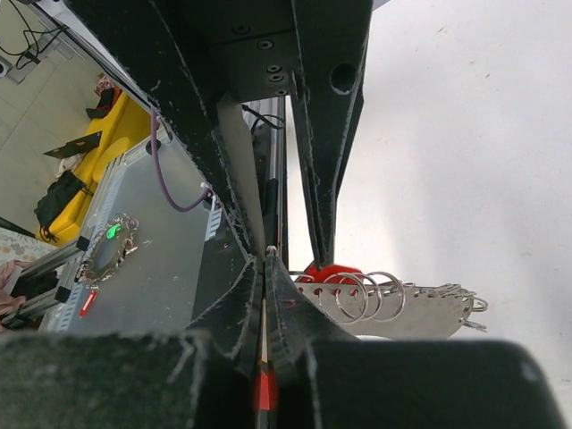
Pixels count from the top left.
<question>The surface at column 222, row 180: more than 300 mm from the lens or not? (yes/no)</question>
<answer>No.</answer>
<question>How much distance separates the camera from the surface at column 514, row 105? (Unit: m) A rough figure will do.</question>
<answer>0.40 m.</answer>
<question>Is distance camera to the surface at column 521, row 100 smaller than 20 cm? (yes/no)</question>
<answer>No.</answer>
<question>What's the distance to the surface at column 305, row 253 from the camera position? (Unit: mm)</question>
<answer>457 mm.</answer>
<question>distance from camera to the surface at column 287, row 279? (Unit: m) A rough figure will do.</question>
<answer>0.11 m.</answer>
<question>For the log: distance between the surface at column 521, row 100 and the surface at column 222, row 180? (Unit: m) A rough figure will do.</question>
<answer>0.39 m.</answer>
